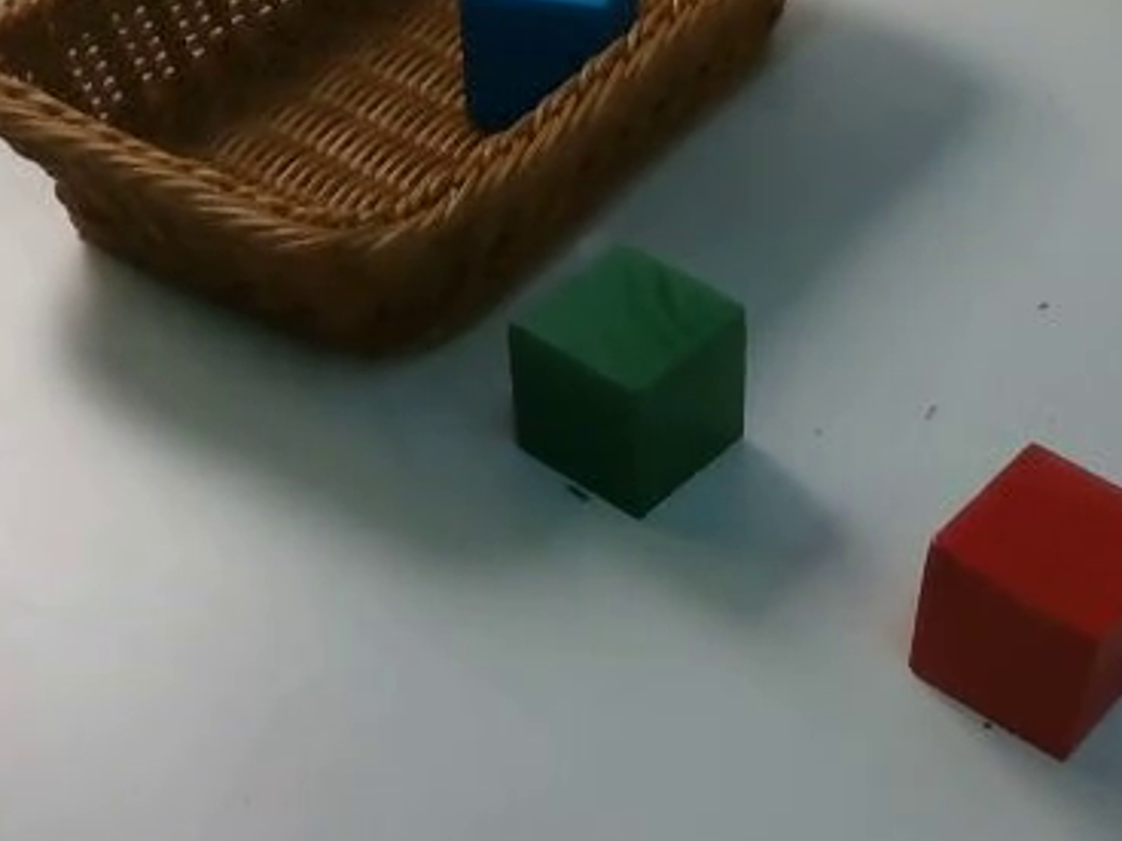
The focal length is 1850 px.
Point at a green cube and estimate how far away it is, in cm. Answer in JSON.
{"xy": [629, 358], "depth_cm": 51.5}
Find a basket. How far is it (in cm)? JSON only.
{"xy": [227, 80], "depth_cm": 67.8}
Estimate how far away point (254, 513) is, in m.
0.549
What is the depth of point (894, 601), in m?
0.523
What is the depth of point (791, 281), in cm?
61.7
